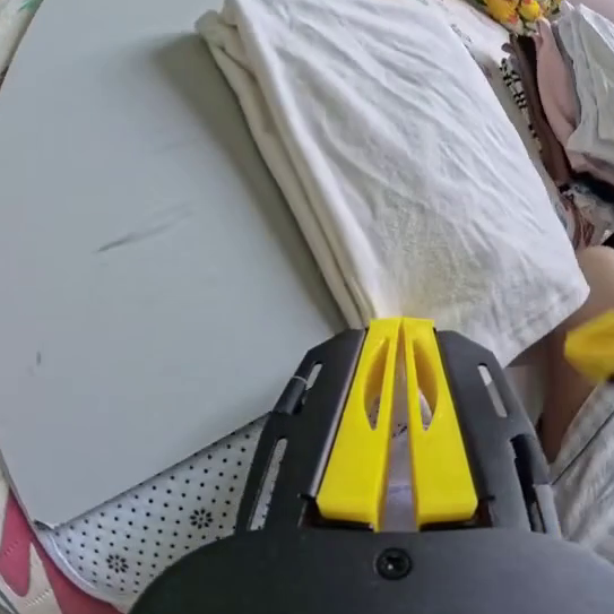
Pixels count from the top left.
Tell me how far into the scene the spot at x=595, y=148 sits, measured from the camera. The estimated depth of the spot at x=595, y=148 from the camera is 34.7 centimetres.
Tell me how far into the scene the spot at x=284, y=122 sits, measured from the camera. The estimated depth of the spot at x=284, y=122 from the camera is 15.7 centimetres.
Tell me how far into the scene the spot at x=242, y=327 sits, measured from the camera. The estimated depth of the spot at x=242, y=327 from the camera is 16.1 centimetres.
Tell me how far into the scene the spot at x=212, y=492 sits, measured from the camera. The estimated depth of the spot at x=212, y=492 from the camera is 13.3 centimetres.
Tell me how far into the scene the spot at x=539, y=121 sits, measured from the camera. The estimated depth of the spot at x=539, y=121 from the camera is 43.3 centimetres.
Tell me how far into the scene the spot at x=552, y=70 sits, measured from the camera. The estimated depth of the spot at x=552, y=70 from the camera is 38.6 centimetres.
